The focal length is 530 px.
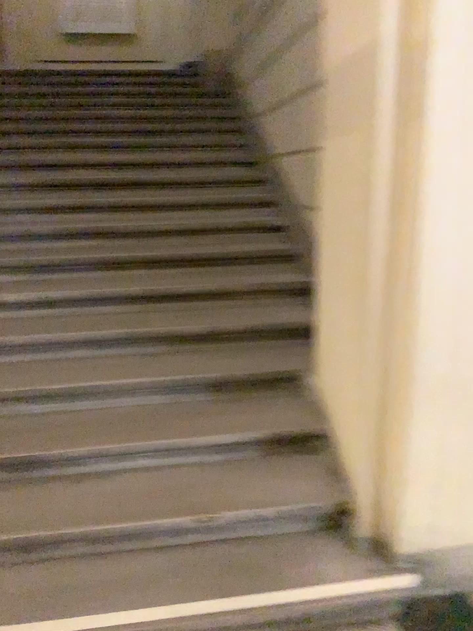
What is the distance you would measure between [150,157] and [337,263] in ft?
9.04

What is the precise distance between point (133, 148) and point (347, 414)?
3.23 meters

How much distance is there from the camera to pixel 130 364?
247cm

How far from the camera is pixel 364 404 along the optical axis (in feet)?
5.70

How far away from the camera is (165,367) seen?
2.47 meters

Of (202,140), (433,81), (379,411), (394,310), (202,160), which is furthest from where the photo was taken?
(202,140)

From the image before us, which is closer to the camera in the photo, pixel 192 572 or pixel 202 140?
pixel 192 572

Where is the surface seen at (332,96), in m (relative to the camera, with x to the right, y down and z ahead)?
(0.32, -0.74, 1.79)

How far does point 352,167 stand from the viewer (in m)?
1.66

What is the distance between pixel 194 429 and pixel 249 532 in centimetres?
47

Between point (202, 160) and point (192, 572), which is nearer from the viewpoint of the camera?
point (192, 572)

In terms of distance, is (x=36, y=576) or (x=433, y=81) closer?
(x=433, y=81)

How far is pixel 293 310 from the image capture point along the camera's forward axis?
109 inches

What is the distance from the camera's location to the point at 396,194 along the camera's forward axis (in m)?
1.56

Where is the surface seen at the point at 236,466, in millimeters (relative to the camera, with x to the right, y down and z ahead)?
(-4, 626, 2172)

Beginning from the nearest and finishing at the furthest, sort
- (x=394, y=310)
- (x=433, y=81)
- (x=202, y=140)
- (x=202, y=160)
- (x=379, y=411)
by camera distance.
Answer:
(x=433, y=81) → (x=394, y=310) → (x=379, y=411) → (x=202, y=160) → (x=202, y=140)

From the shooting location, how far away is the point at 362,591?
171 centimetres

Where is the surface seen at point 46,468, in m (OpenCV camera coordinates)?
(-0.76, 0.62, 2.11)

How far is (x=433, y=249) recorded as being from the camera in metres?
1.53

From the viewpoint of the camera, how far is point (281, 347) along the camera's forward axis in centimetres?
253

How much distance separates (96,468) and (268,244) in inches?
67.1

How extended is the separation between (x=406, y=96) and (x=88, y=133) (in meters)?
3.61

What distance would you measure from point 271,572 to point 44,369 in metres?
1.37
